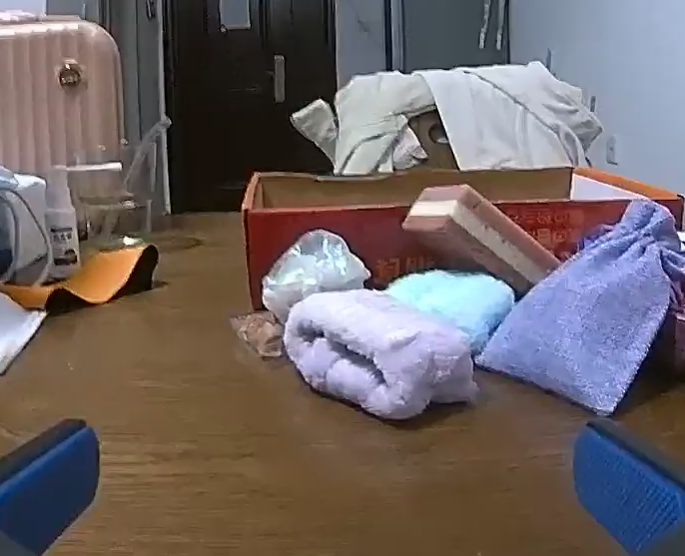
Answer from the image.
* **foreground pick, the spot at column 480, row 127 vs the spot at column 151, row 90:** the spot at column 480, row 127
* **foreground pick, the spot at column 273, row 185 vs the spot at column 436, row 316:** the spot at column 436, row 316
* **foreground pick, the spot at column 27, row 521 vs the spot at column 100, row 305:** the spot at column 27, row 521
